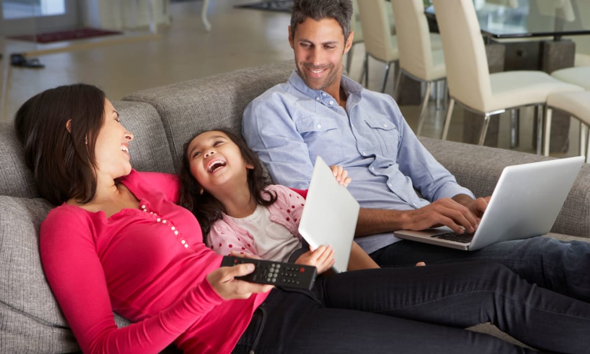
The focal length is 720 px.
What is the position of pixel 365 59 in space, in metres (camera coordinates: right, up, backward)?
(0.46, 0.77, -4.74)

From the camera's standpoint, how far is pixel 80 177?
5.23 ft

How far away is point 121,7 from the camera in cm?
778

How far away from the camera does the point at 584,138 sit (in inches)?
132

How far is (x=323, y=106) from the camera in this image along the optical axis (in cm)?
213

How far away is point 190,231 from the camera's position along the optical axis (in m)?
1.62

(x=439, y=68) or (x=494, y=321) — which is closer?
(x=494, y=321)

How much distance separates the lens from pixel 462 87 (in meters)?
3.37

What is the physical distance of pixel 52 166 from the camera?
1.59 meters

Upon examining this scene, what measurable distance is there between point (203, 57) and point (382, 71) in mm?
1691

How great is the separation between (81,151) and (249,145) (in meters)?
0.57

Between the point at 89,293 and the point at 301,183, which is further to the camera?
the point at 301,183

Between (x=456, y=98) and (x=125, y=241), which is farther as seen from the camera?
(x=456, y=98)

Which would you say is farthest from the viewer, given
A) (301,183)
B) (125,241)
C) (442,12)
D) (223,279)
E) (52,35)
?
(52,35)

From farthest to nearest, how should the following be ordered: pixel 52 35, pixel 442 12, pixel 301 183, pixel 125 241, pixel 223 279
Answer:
pixel 52 35
pixel 442 12
pixel 301 183
pixel 125 241
pixel 223 279

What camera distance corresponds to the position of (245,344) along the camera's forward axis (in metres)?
1.41

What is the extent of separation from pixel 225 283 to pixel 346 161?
36.8 inches

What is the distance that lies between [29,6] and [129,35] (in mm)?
2173

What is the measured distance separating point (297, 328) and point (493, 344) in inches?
15.1

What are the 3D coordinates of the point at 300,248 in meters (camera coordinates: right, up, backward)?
(0.01, -0.18, -1.79)

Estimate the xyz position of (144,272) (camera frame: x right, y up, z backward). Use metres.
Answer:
(-0.31, -0.20, -1.49)

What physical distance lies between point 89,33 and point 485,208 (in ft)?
21.3

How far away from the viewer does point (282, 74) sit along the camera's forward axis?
2.36 m
